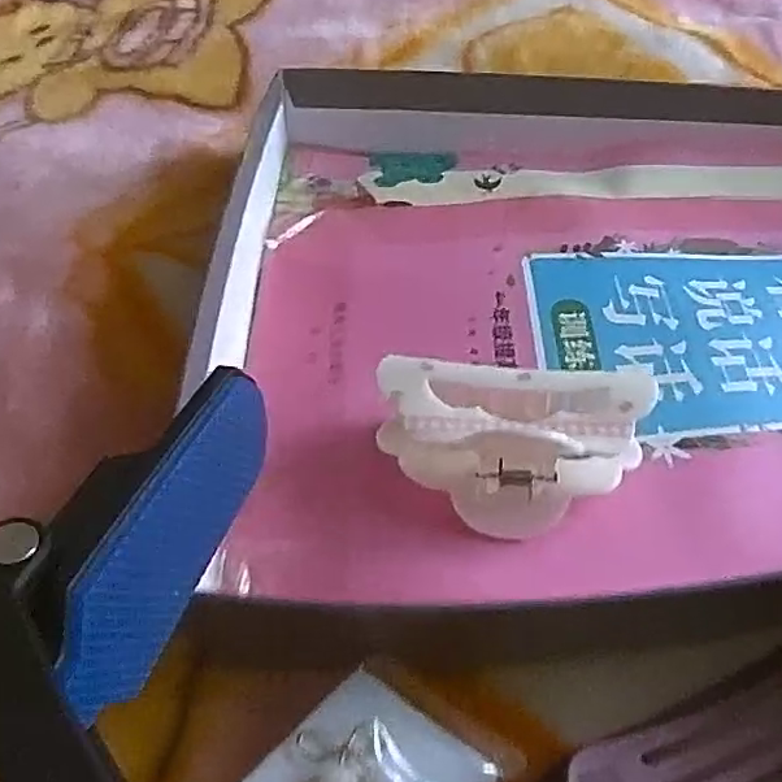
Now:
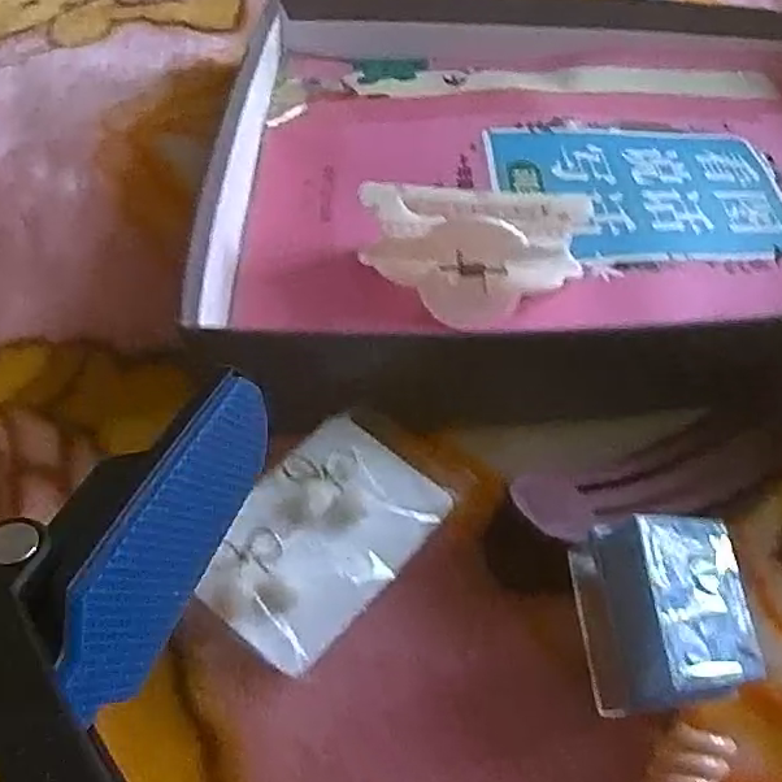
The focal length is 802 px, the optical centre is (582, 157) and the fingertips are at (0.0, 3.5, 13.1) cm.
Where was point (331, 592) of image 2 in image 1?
out of view
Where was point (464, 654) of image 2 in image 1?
out of view
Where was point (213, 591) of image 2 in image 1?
out of view
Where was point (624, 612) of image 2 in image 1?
out of view
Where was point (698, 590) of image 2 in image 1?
out of view
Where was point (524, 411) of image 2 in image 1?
[577, 642]
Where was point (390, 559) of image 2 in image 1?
out of view
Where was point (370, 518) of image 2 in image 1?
out of view
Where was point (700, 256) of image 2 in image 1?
[776, 426]
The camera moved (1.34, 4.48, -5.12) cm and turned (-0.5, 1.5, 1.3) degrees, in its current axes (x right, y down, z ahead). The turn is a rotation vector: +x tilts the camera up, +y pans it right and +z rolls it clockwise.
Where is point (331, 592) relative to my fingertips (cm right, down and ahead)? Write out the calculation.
Match in image 1: out of view, so can't triangulate
Depth ~ 15.4 cm
Right of the camera ~ -5.6 cm
Down from the camera ~ 9.8 cm
Offset = (right, down, depth) - fingertips = (-5.6, 9.8, 15.4) - (0.0, 3.5, 13.1) = (-5.6, 6.3, 2.3) cm
Between the fingers? no
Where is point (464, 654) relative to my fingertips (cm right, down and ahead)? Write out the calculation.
Match in image 1: out of view, so can't triangulate
Depth ~ 15.6 cm
Right of the camera ~ -2.7 cm
Down from the camera ~ 11.3 cm
Offset = (right, down, depth) - fingertips = (-2.7, 11.3, 15.6) - (0.0, 3.5, 13.1) = (-2.7, 7.8, 2.5) cm
Between the fingers? no
